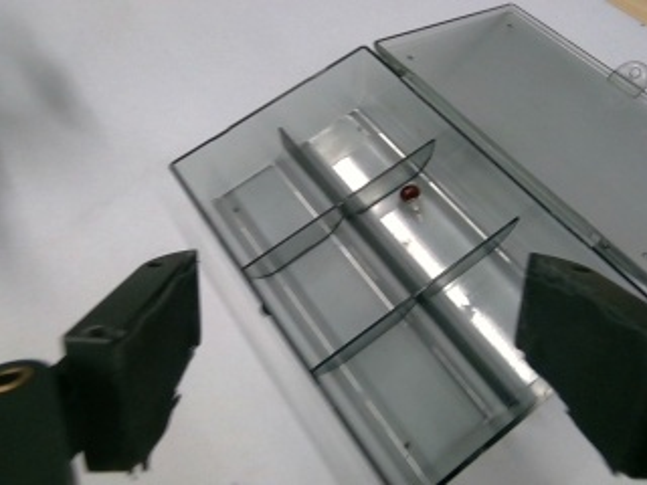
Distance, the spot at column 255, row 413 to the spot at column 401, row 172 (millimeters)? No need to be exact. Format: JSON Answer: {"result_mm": 141}
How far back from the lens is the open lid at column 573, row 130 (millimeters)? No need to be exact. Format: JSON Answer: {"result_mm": 251}
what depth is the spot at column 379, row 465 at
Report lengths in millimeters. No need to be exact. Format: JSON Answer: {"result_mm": 191}
